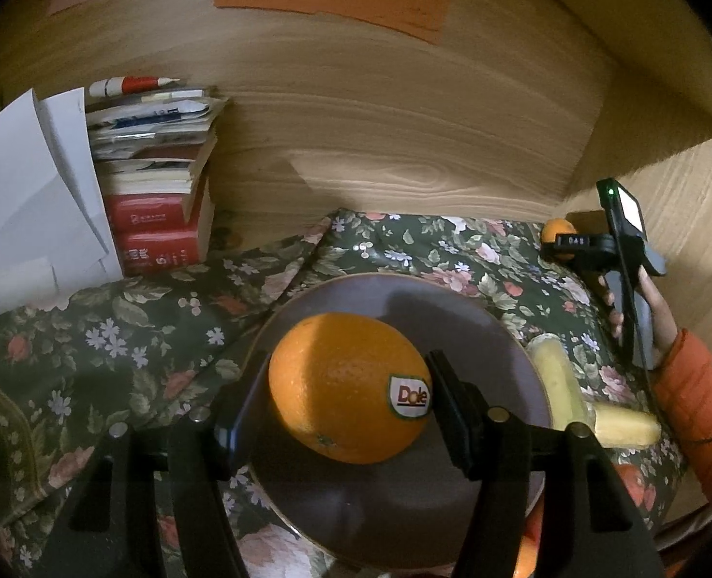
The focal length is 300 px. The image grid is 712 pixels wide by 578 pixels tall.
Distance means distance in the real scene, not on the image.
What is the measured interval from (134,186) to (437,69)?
11.11 inches

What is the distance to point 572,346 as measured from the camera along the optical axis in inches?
9.57

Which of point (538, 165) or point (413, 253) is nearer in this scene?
point (413, 253)

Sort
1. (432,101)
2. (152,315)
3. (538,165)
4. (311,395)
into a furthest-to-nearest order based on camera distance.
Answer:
1. (538,165)
2. (432,101)
3. (152,315)
4. (311,395)

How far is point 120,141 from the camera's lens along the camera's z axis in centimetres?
11.1

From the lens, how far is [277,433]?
13.1cm

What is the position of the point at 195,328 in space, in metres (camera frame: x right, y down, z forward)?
(-0.095, 0.024, 0.157)

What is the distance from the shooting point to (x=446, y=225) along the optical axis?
336mm

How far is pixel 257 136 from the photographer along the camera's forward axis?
0.237 meters

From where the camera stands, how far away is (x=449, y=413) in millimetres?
82

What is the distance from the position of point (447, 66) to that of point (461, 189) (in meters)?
0.159

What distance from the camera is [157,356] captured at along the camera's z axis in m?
0.144

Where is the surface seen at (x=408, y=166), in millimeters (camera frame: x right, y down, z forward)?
(59, -135, 305)

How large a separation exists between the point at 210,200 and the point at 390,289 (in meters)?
0.198

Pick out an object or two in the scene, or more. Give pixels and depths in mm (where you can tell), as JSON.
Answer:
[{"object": "tangerine", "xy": [554, 231]}, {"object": "dark round plate", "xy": [447, 306], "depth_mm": 218}, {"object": "orange sleeve", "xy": [693, 403]}, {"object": "big orange", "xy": [345, 388], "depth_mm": 89}]

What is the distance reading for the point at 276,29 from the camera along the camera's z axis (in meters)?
0.167

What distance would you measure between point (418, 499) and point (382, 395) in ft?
0.291
